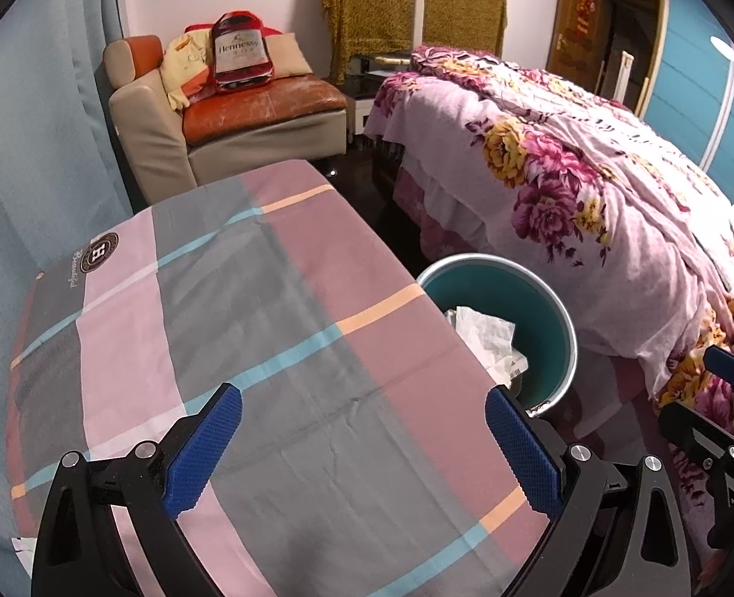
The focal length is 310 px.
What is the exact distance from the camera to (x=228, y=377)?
237mm

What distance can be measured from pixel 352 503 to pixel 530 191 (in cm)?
47.5

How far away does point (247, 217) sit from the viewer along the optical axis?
361 millimetres

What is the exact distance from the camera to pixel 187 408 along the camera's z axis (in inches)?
8.51

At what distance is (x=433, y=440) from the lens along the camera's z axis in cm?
21.3

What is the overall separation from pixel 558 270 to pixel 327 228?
357mm

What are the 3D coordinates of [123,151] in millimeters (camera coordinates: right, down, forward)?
(-860, -530, 728)

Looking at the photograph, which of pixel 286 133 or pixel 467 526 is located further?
pixel 286 133

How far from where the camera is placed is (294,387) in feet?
0.771

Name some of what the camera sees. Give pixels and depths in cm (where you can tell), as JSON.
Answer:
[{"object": "sofa", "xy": [271, 107], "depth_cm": 93.9}, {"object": "red bottle-shaped pillow", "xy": [242, 52]}, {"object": "checked tablecloth", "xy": [252, 329], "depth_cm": 26.6}]

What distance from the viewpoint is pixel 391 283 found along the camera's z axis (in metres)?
0.305

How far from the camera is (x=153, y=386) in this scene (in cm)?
22.4

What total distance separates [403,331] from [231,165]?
1.058 m

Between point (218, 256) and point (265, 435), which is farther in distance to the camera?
point (218, 256)

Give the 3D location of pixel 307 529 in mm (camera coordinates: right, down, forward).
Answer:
(-42, 164, 168)

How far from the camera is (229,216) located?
36.5 cm

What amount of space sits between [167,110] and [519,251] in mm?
1229
